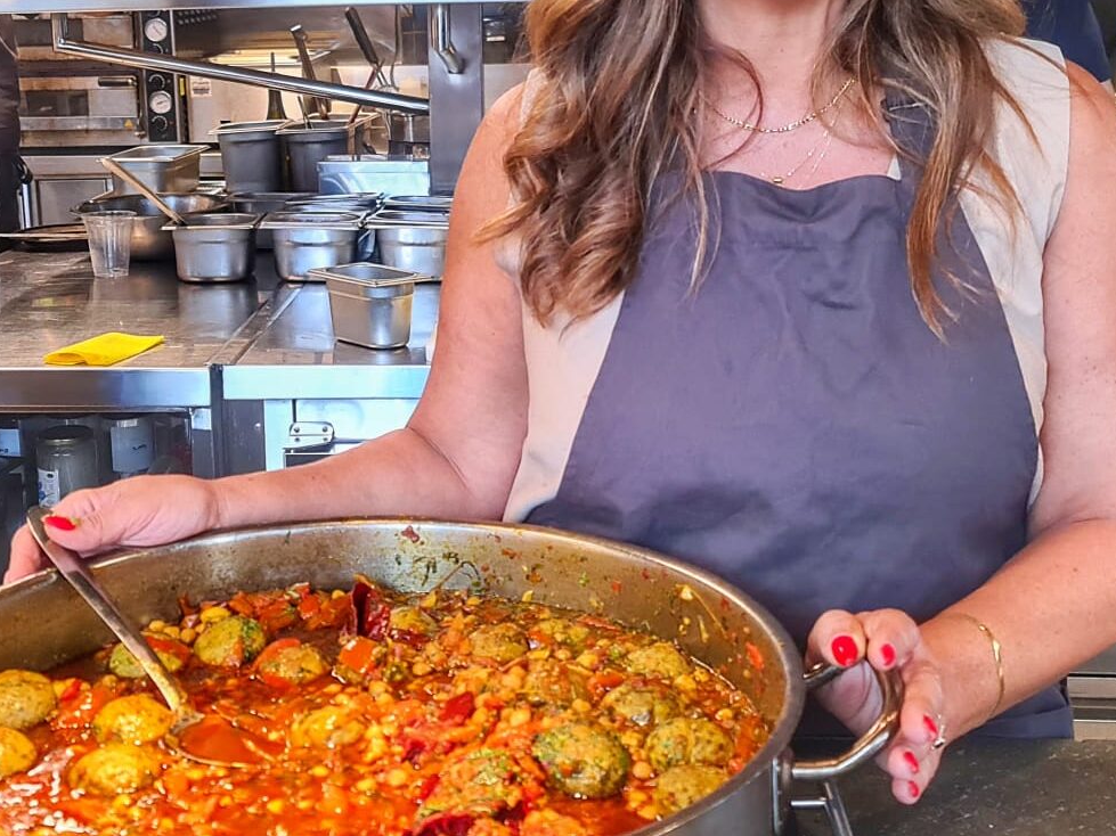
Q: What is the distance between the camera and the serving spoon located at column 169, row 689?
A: 1.198m
